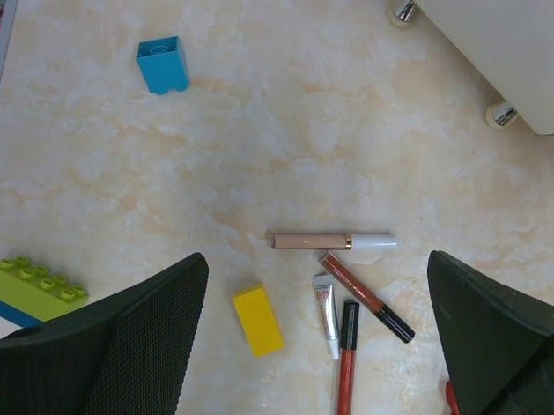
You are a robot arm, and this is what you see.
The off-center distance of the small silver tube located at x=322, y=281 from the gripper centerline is 0.2 inches to the right.
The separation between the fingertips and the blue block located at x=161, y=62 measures 8.8 inches.
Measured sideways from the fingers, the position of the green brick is 8.3 inches to the left.
